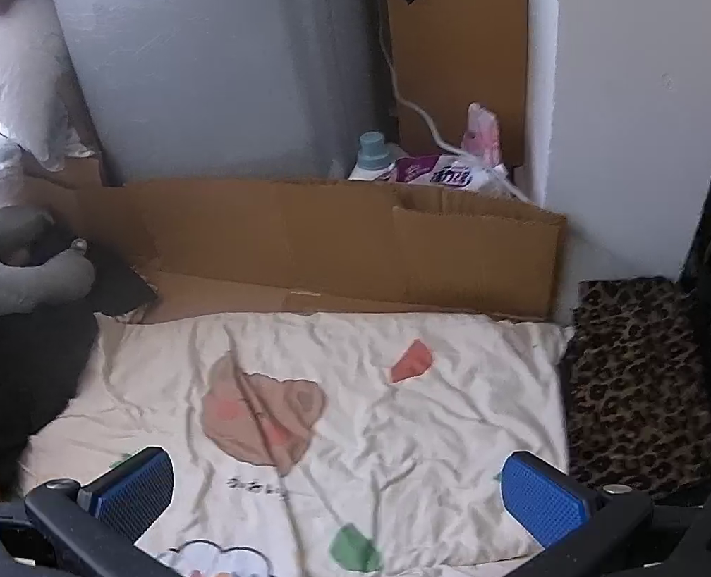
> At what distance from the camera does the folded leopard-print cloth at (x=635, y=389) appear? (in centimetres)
57.5 cm.
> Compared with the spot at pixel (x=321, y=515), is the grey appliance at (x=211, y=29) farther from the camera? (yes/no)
Yes.
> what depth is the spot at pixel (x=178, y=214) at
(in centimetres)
89.0 cm.
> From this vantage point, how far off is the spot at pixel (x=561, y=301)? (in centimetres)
75.8 cm.
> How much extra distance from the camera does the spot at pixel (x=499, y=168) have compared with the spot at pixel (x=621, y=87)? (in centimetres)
18.1 cm.
